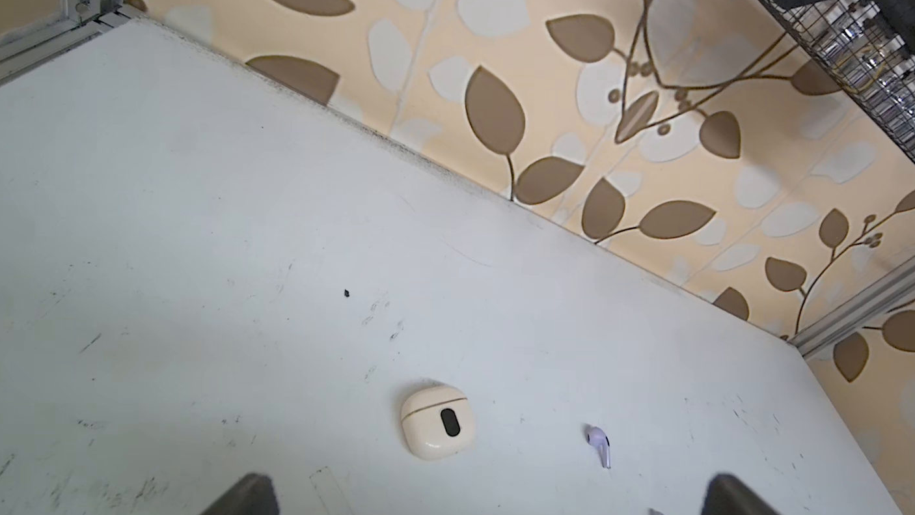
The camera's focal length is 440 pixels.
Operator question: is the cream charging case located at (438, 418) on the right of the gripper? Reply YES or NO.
NO.
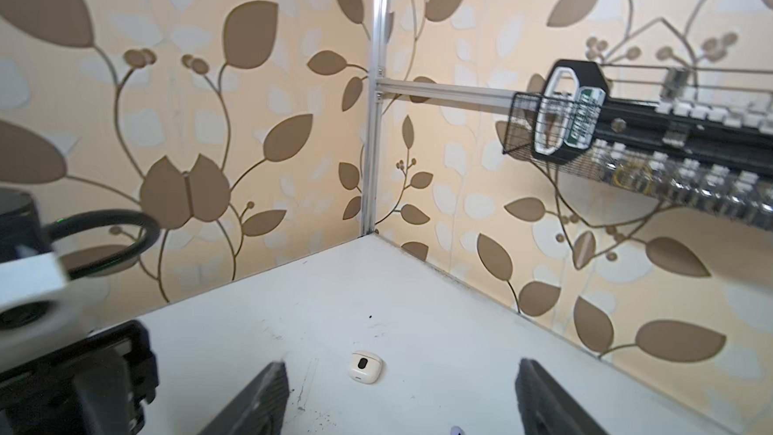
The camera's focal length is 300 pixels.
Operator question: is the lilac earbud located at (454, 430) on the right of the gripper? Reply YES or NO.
YES.
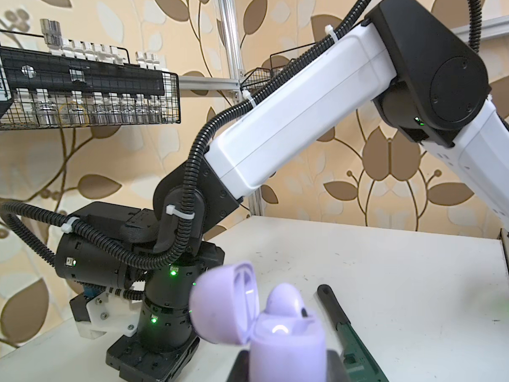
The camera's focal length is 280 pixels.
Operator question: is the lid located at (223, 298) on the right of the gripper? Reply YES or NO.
NO.
